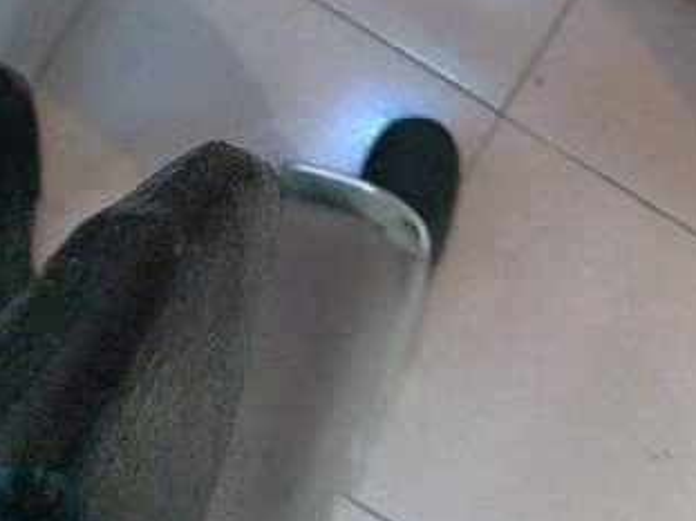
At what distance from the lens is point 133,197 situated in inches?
3.37

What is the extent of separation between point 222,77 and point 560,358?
1.024ft

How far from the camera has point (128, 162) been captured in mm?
652

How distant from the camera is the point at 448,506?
683 mm

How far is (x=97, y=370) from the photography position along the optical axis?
2.63 inches

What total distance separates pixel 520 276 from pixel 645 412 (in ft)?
0.443

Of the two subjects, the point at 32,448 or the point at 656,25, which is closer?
the point at 32,448

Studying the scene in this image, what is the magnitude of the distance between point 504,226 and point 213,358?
565mm

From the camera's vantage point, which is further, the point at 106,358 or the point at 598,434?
the point at 598,434

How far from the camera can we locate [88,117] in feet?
2.132

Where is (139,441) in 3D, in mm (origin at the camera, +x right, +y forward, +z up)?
(-15, 70, -13)

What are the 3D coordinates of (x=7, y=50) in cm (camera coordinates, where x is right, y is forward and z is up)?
(-23.2, 65.2, 14.7)

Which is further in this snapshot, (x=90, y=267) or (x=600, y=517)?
(x=600, y=517)

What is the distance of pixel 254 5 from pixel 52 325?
58.6 cm

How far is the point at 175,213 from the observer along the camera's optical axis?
0.082 m

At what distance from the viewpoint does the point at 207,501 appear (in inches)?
3.46

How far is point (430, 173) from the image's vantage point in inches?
24.29

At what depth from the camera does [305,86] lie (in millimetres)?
630

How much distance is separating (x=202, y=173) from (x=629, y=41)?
1.850ft

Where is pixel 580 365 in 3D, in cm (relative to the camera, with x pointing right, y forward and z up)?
(16.7, 65.0, -7.6)
